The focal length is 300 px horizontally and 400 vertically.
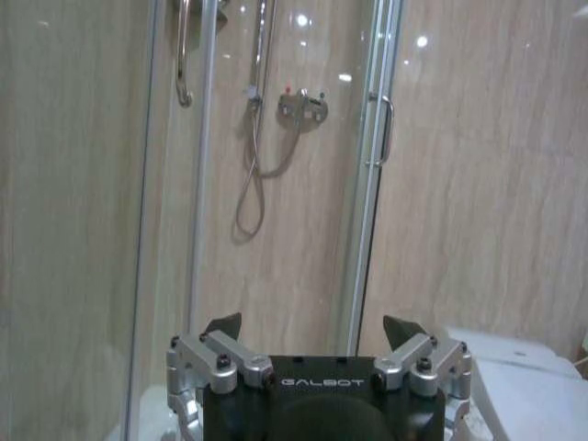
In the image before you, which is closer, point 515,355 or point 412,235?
point 515,355

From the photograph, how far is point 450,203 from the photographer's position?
49.09 inches

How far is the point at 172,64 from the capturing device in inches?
47.97

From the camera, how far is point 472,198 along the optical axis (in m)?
1.25

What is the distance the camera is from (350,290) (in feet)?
2.98

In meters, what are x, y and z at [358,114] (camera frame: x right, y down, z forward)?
(0.227, -0.309, 1.160)

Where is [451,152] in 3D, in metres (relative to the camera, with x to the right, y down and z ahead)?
(0.626, -0.210, 1.238)

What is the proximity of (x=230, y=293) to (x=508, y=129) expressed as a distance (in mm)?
1262

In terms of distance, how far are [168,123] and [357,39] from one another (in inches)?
32.38

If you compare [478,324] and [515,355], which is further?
[478,324]

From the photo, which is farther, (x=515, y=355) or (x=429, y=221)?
(x=429, y=221)

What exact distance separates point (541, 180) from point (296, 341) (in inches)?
44.67

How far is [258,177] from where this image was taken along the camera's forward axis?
4.091 ft

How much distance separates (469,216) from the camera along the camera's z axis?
1.25 metres

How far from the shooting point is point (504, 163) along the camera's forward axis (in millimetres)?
1238

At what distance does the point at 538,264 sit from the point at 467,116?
0.56m

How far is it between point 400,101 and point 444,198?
1.161 ft

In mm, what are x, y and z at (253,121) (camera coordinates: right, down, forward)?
(-193, -307, 1236)

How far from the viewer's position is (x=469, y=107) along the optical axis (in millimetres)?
1229

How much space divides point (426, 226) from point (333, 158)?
0.45m

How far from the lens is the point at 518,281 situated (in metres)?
1.26
